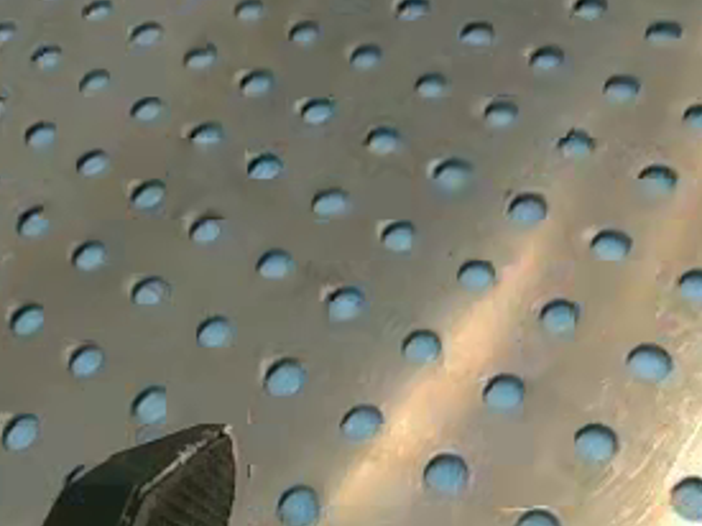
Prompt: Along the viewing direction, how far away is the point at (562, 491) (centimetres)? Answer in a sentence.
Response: The distance from the camera to the point at (562, 491) is 16.0 cm.

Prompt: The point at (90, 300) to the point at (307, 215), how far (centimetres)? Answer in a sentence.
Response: The estimated distance from the point at (307, 215) to the point at (90, 300) is 4.7 cm.

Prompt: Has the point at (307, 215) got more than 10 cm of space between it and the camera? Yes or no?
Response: Yes

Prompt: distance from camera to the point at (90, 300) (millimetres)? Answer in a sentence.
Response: The camera is separated from the point at (90, 300) by 208 mm.

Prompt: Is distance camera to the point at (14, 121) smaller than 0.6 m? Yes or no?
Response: Yes

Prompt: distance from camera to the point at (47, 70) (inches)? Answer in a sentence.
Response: The point at (47, 70) sits 10.0 in from the camera.

